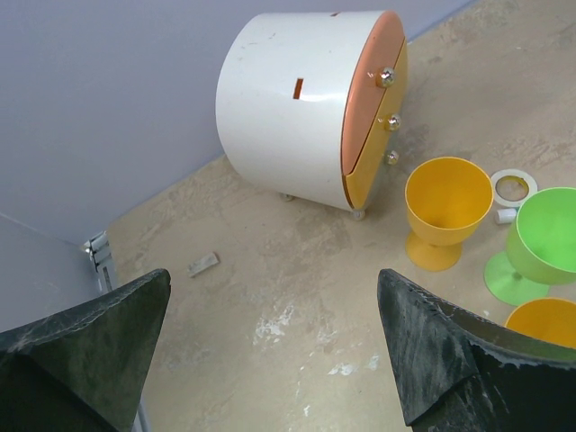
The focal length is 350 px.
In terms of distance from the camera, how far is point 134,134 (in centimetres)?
57.5

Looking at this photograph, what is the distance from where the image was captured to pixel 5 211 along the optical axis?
1.853ft

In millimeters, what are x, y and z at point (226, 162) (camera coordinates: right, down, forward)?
(-127, -108, 671)

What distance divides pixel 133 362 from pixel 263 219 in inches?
18.98

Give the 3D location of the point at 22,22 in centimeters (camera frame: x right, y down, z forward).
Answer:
(-31.6, -22.9, 40.5)

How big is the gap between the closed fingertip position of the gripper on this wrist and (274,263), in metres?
0.409

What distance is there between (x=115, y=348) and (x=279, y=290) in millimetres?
438

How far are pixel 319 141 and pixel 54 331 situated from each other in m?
0.317

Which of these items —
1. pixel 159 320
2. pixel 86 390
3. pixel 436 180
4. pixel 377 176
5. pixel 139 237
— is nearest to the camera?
pixel 86 390

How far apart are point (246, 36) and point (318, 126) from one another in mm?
156

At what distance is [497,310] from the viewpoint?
17.41 inches

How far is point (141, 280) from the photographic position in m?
0.125

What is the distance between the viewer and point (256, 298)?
53.7 centimetres

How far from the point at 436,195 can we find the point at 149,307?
1.202ft

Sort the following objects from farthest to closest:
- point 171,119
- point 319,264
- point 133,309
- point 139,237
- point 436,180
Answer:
1. point 139,237
2. point 171,119
3. point 319,264
4. point 436,180
5. point 133,309

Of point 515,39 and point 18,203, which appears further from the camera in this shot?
point 515,39

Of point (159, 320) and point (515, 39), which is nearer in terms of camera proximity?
point (159, 320)

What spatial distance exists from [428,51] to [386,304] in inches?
25.98

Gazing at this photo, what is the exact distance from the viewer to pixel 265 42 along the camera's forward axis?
1.302 ft

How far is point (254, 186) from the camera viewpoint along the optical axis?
2.063ft

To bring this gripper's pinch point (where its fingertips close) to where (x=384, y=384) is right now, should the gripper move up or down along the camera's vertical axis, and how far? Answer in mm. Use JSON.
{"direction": "down", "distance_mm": 186}

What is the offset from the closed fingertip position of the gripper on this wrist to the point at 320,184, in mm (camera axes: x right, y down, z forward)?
(41, -65, 265)

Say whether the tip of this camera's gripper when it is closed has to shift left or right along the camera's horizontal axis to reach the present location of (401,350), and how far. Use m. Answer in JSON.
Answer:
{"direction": "right", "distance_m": 0.045}

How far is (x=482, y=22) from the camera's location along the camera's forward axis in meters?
0.646

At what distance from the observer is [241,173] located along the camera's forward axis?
483mm

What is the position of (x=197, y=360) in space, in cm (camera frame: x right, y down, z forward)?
(-14.2, 21.1, 52.0)

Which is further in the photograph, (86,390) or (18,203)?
(18,203)
